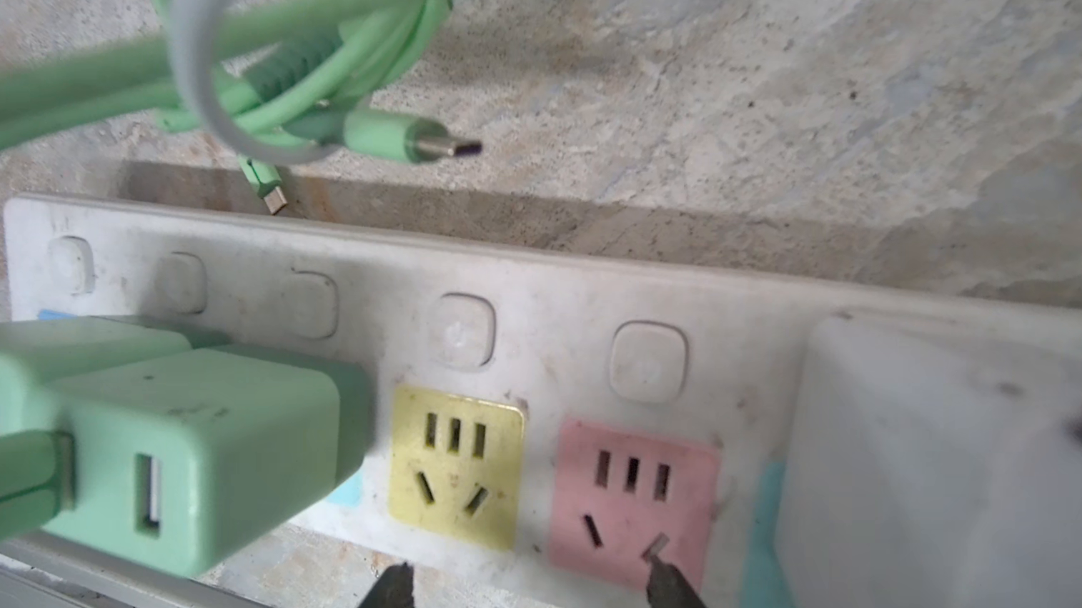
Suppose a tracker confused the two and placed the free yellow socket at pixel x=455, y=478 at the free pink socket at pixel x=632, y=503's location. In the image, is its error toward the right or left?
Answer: right
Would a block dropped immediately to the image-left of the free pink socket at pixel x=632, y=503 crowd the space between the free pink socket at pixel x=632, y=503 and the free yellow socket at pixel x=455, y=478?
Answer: yes
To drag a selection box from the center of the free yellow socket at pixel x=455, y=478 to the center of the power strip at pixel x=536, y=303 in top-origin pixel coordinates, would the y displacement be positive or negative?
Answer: negative
